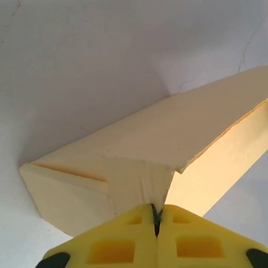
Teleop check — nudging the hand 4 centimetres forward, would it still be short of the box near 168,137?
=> No.
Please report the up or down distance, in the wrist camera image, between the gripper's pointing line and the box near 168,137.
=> Up by 1.5 centimetres.
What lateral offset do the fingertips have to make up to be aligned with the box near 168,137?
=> Right by 0.4 centimetres.
